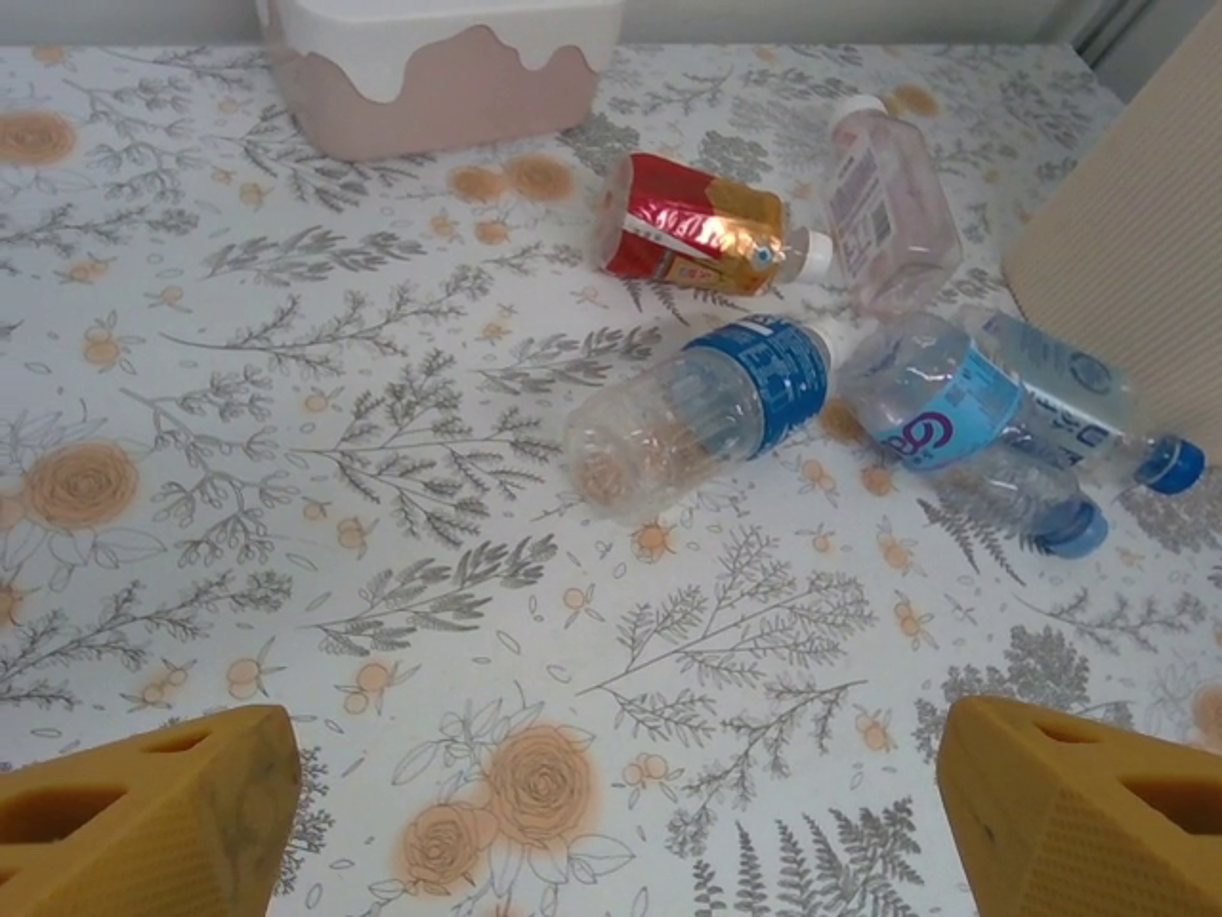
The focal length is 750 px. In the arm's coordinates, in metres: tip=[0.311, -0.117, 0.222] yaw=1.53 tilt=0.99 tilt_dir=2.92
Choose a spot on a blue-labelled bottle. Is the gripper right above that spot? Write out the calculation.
Blue-labelled bottle: at (715, 405)
Spot straight below the gripper: (468, 840)
Offset right in the image ≈ 0.087 m
Offset up in the image ≈ 0.167 m
Image right, in the arm's axes = (cos(yaw), sin(yaw)) = (cos(1.53), sin(1.53)) = (0.041, 0.999)
Image up, in the arm's axes = (-sin(yaw), cos(yaw)) = (-0.999, 0.041)
Move = offset right · image right + offset up · image up = 0.087 · (0.041, 0.999) + 0.167 · (-0.999, 0.041) = (-0.163, 0.094) m
Goal = tip + move = (0.311, -0.117) + (-0.163, 0.094) = (0.148, -0.023) m
Distance to move = √((-0.163)² + 0.094²) = 0.188 m
Lined up (within 0.02 m)? 0.188 ≥ 0.02, so no
